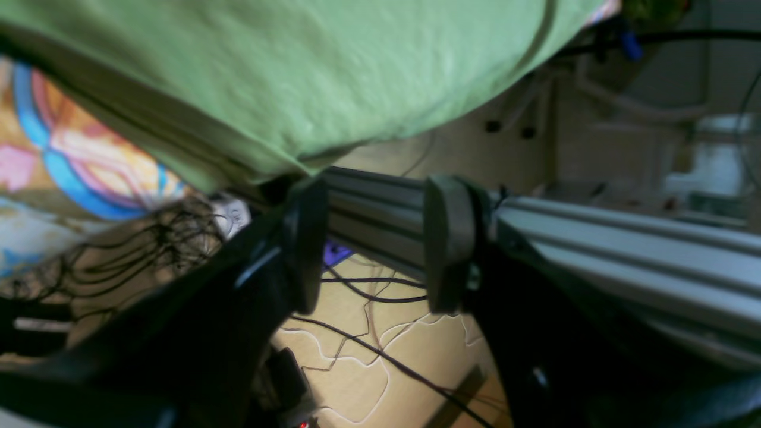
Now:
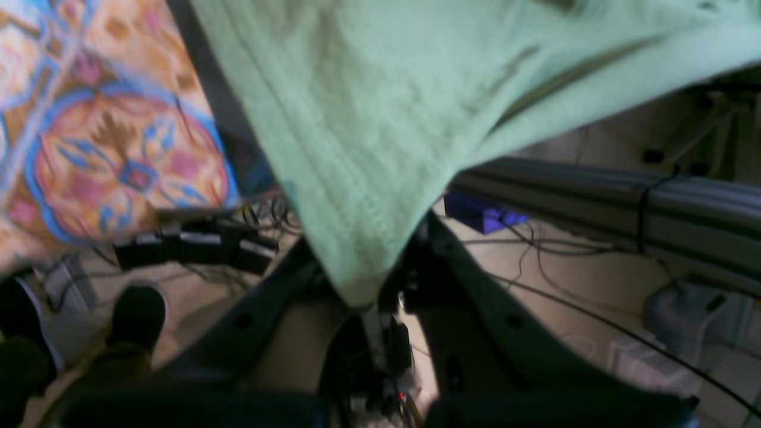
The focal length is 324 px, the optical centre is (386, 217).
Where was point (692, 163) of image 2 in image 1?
[522, 128]
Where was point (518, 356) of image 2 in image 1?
on the gripper
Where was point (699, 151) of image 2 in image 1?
[528, 117]
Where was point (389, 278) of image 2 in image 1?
moved
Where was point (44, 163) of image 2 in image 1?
out of view
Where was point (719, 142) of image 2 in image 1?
[541, 107]
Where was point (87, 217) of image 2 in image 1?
out of view
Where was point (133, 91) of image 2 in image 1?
out of view
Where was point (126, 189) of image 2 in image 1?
out of view
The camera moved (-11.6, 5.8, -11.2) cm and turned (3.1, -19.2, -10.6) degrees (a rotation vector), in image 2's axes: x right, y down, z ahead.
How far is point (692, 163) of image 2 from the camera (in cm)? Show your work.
Match in image 1: (522, 128)
Lens distortion: small
Corrected for the turn = (522, 128) rotated by (-3.1, 19.2, 10.6) degrees = (691, 171)
Parallax in y = 171 - 163 = 8 px, too small to triangulate
Estimated depth ≈ 157.0 cm
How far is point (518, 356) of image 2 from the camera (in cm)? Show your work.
Match in image 1: it moves with the camera, so can't triangulate
Estimated depth ≈ 5.5 cm
